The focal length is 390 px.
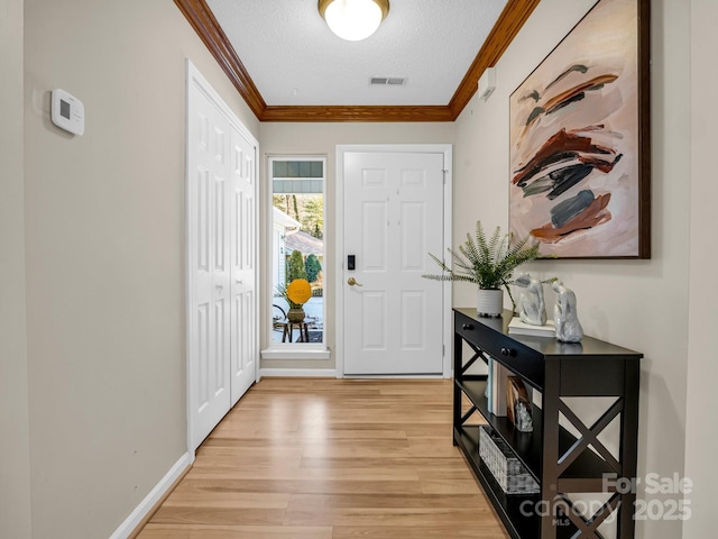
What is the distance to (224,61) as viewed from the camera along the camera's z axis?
259 centimetres

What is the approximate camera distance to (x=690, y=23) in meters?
0.96

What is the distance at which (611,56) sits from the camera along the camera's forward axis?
4.39ft

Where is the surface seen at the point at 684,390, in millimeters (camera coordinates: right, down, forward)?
(877, 325, 1058)

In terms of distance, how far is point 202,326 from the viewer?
2326mm

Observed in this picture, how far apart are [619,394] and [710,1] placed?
3.43ft

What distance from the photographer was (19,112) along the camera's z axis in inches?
29.2

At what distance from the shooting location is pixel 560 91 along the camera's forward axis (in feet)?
5.45

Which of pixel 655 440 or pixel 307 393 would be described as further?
pixel 307 393

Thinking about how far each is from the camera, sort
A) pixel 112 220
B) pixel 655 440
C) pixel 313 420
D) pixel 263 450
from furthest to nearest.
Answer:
1. pixel 313 420
2. pixel 263 450
3. pixel 112 220
4. pixel 655 440

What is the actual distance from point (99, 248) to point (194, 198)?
0.86 metres

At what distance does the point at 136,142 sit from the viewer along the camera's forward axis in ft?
5.33

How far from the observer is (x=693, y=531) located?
2.94 feet

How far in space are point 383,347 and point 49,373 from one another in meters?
2.79

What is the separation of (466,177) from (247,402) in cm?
252

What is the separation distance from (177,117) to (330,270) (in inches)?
76.3

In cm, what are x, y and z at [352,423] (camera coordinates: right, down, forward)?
(-4, 105, 266)

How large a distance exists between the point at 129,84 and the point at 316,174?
2447mm

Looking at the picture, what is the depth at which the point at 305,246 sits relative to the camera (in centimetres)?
421

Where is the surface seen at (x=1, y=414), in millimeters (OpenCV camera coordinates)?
(-638, 259, 702)

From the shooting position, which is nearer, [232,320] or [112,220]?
[112,220]

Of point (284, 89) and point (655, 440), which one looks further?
point (284, 89)

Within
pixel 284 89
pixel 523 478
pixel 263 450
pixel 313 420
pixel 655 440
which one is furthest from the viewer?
pixel 284 89
